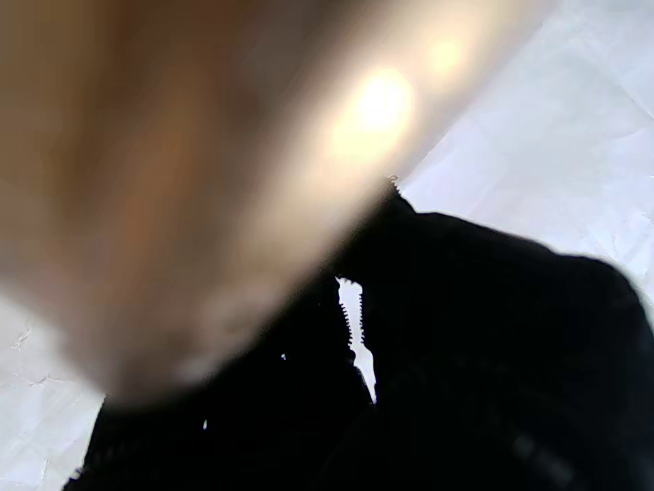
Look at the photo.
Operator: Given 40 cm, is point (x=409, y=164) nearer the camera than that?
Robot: Yes.
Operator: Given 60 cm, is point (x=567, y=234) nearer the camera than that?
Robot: Yes.
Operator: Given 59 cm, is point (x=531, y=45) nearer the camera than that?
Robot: Yes.
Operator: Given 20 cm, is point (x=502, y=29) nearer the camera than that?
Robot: No.
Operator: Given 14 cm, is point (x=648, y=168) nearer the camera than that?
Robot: No.
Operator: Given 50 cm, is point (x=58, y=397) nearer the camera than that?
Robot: Yes.
